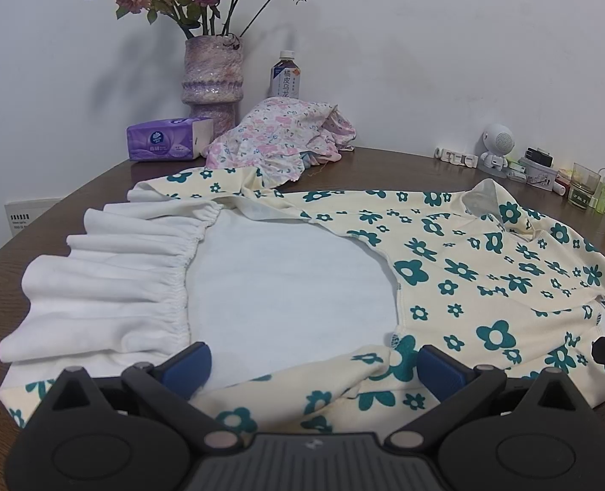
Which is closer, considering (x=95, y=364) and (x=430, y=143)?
(x=95, y=364)

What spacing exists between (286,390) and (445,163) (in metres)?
0.719

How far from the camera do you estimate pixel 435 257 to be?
0.259 meters

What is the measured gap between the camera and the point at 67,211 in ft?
1.050

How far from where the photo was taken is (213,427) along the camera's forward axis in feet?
0.201

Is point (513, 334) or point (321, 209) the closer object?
point (513, 334)

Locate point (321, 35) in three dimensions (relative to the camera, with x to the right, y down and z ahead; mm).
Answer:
(39, -485, 612)

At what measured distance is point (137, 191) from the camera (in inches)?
11.99

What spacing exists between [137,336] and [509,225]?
39.4cm

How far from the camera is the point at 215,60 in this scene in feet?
1.753

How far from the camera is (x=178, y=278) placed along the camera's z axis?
20.4 cm

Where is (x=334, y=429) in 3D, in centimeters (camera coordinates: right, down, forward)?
(1.3, 7.6, 11.5)

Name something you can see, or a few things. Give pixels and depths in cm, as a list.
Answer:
- bottle (285, 76): 59.5 cm
- pink floral garment (281, 135): 48.1 cm
- purple tissue pack (168, 140): 48.5 cm

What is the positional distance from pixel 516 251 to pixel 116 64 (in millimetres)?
926

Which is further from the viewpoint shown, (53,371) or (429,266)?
(429,266)

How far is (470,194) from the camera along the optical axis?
14.15 inches

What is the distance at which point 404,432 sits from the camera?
0.059 m

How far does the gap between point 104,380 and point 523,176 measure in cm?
89.6
